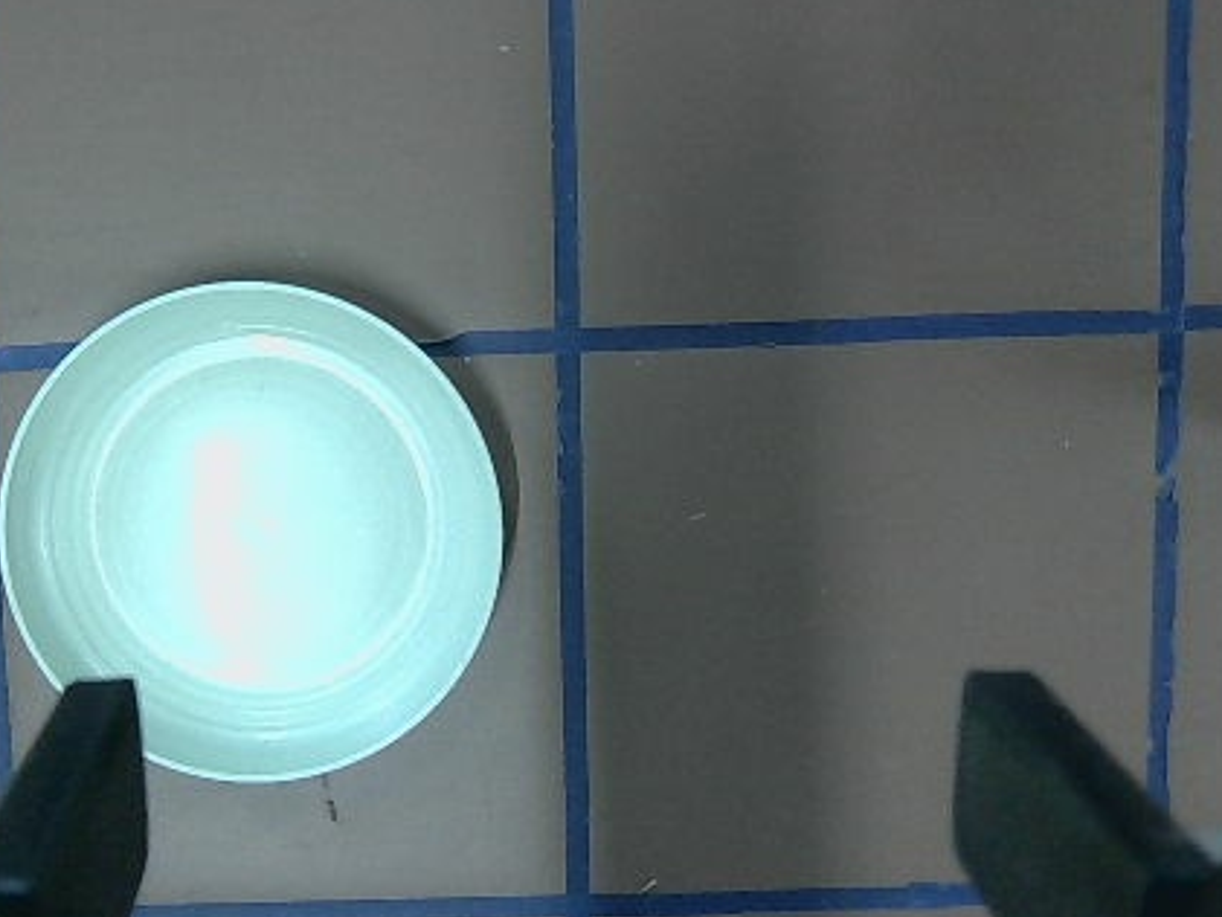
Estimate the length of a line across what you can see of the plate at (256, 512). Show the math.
True span ≈ 19.8 cm
Opposite edges: (51, 375), (456, 681)
Span in pixels = sqrt((456 - 51)^2 + (681 - 375)^2) = 508 px
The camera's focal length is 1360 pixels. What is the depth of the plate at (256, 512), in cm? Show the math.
Distance from the camera = focal length * true span / span in pixels = 1360 * 19.8 / 508 = 53.0 cm
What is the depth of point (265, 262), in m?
0.54
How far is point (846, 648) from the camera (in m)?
0.55
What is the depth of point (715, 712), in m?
0.56
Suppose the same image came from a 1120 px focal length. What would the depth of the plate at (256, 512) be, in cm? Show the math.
Distance from the camera = focal length * true span / span in pixels = 1120 * 19.8 / 508 = 43.7 cm
